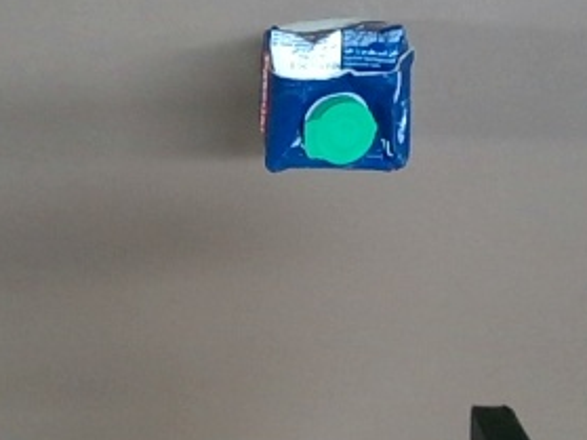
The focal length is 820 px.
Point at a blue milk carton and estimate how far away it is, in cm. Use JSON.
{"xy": [333, 97], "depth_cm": 38.0}
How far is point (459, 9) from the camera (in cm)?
56.9
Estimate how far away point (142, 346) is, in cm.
61.0
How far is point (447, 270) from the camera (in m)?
0.601
